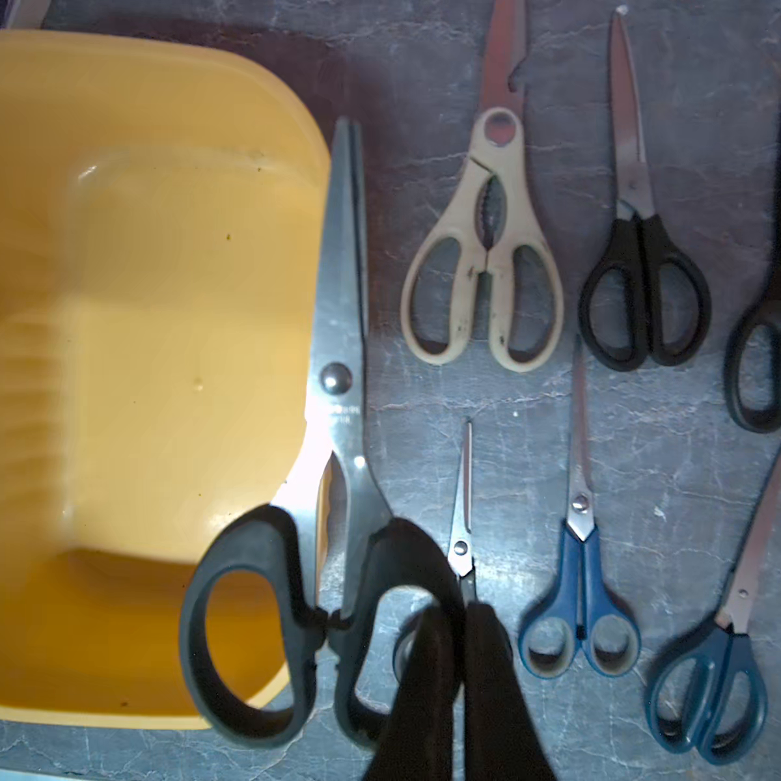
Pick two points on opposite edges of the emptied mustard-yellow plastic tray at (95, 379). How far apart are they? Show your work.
Real span ≈ 24.5 cm
Edge pixels: (66, 725), (114, 37)
Span in pixels = √((114 - 66)² + (725 - 37)²) = 690 px
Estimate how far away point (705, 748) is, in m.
0.243
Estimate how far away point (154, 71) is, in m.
0.167
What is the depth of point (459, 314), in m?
0.223
